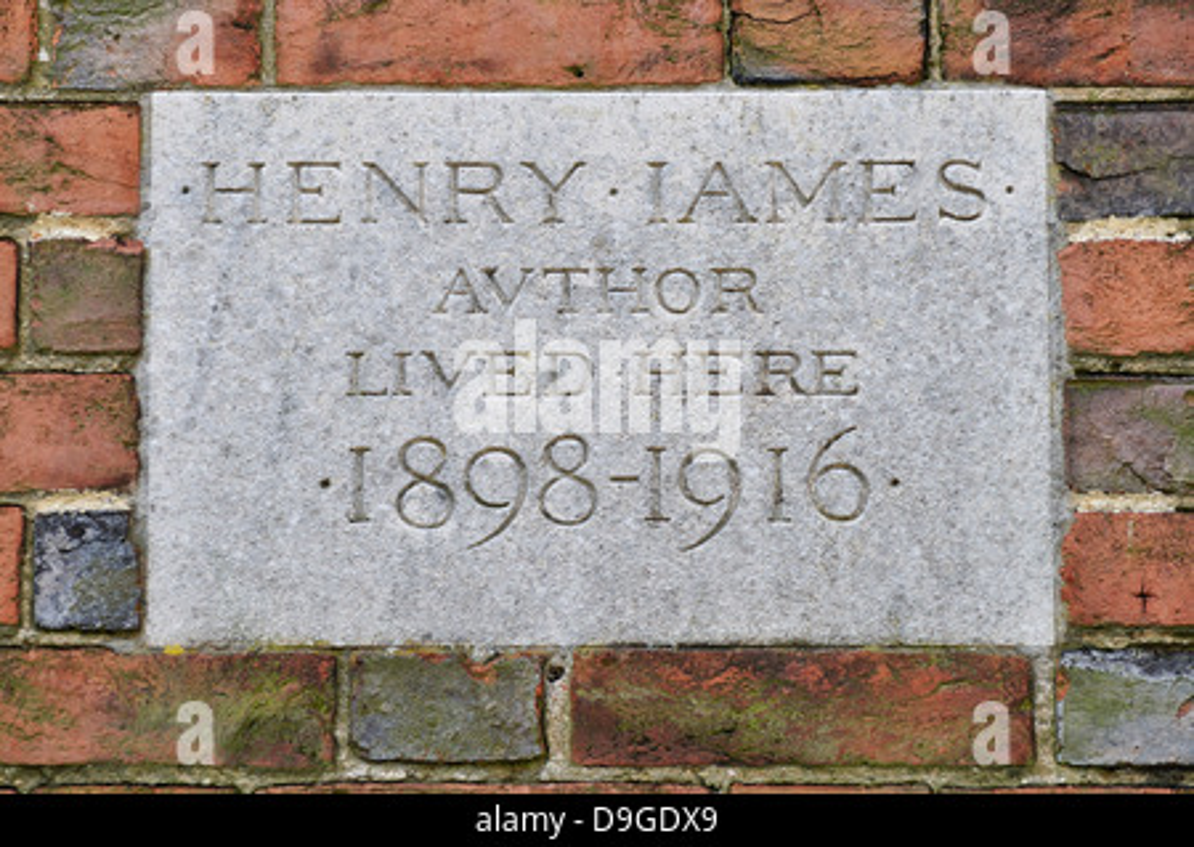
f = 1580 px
max-extent winner the red brick at (794, 707) vs the stone plaque at (600, 370)	The stone plaque
est. distance the dark glazed brick at (447, 707) to the red brick at (794, 707)	17.3 centimeters
sensor-to-stone plaque at (600, 370) distance	78.8 centimeters
the red brick at (794, 707) camera distance	78.8 centimeters
